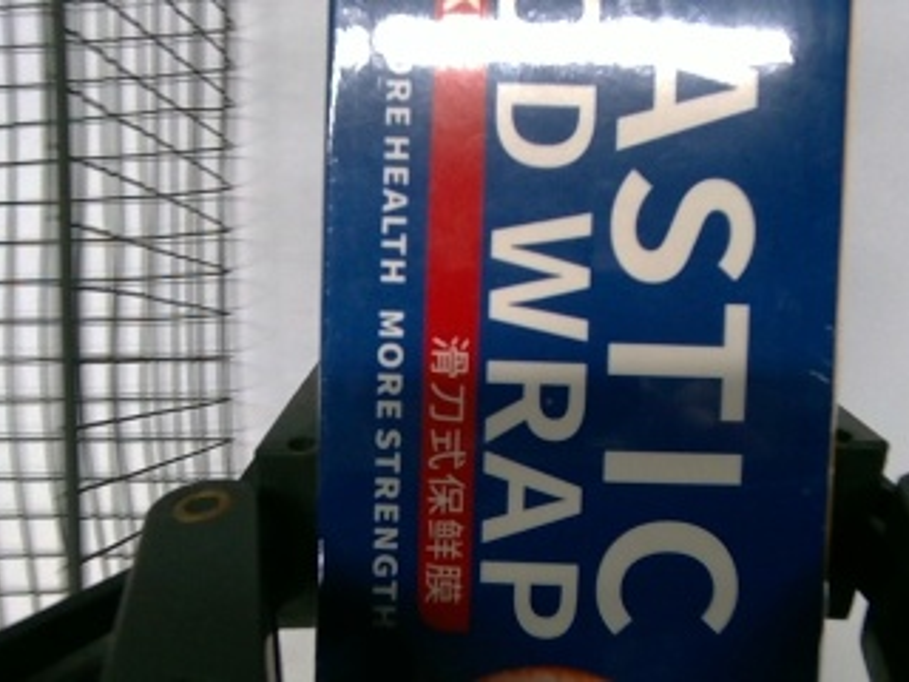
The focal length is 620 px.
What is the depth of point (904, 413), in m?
0.18
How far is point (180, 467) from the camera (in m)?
0.20
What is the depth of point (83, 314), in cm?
20.3
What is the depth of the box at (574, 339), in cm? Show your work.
True size: about 4.6 cm
Edges: (322, 334), (833, 345)
Apparent size = sqrt((833 - 322)^2 + (345 - 334)^2) = 511 px
Depth = focal length * true size / apparent size = 620 * 4.6 / 511 = 5.6 cm
